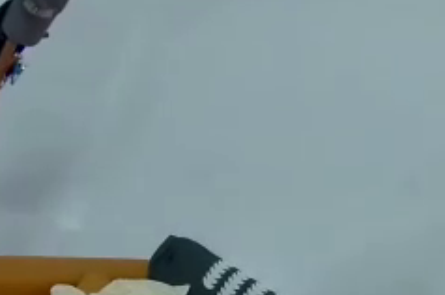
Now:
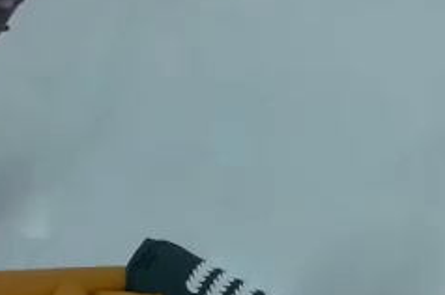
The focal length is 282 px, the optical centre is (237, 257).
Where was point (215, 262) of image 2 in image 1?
[231, 261]
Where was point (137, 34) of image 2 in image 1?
[169, 40]
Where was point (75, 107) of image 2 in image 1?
[110, 107]
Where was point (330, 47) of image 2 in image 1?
[351, 58]
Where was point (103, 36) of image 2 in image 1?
[138, 40]
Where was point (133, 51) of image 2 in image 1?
[165, 56]
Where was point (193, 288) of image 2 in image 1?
[209, 284]
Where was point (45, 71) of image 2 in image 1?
[82, 73]
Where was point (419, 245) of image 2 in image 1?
[427, 256]
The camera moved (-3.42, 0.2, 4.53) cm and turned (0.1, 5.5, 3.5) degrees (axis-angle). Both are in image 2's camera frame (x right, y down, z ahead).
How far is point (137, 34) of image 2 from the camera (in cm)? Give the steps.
Match in image 1: (169, 40)
Lens distortion: too large to triangulate
Depth by eye ≈ 92.7 cm
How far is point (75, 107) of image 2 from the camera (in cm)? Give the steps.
Match in image 1: (110, 107)
Lens distortion: too large to triangulate
Depth by eye ≈ 103.4 cm
